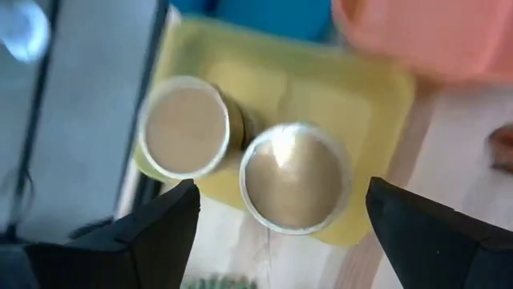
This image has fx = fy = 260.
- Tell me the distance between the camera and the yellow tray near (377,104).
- 0.242 meters.
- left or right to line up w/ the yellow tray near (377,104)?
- Right.
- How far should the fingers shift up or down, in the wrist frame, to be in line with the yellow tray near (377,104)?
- Up 0.010 meters.
